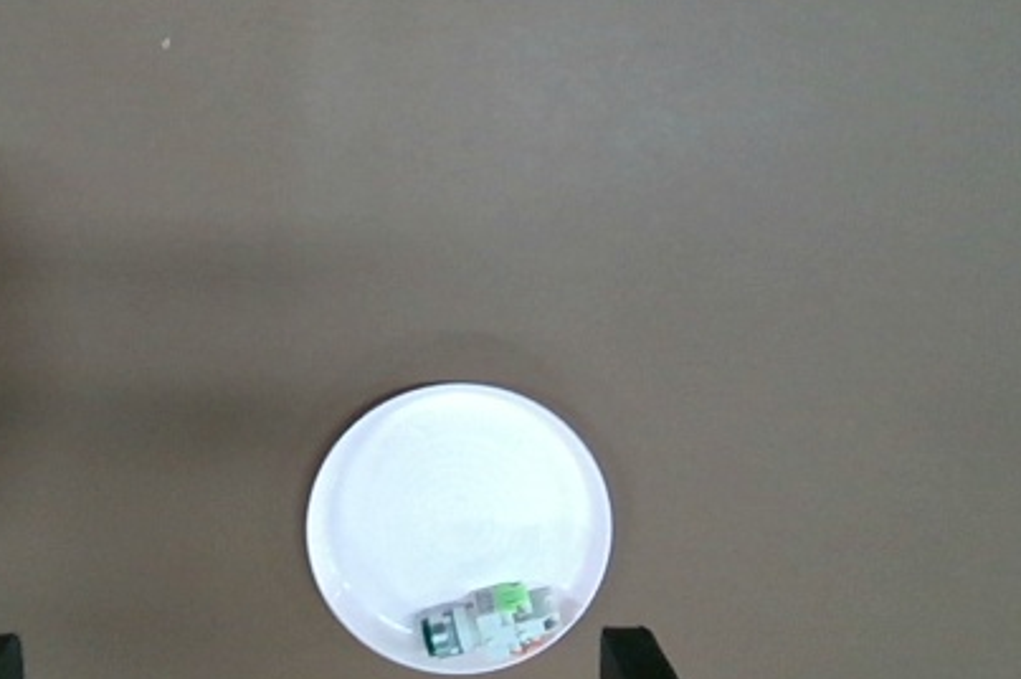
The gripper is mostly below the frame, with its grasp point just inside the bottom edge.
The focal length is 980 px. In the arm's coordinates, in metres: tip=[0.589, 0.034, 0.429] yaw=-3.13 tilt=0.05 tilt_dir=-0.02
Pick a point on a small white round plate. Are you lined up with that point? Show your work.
Small white round plate: pixel (459, 490)
Going straight down, the gripper lands at: (390, 309)
Gap right in the picture ≈ 0.043 m
Gap up in the picture ≈ -0.112 m
Picture right, in the arm's axes = (cos(yaw), sin(yaw)) = (cos(-3.13), sin(-3.13)) = (-1.000, -0.012)
Picture up, in the arm's axes = (-sin(yaw), cos(yaw)) = (0.012, -1.000)
Move = gap right × picture right + gap up × picture up = 0.043 × (-1.000, -0.012) + (-0.112) × (0.012, -1.000) = (-0.044, 0.111) m
New position = tip + move = (0.589, 0.034) + (-0.044, 0.111) = (0.545, 0.145) m
Distance to move = √((-0.044)² + 0.111²) = 0.119 m
Lined up (within 0.02 m)? 0.119 ≥ 0.02, so no
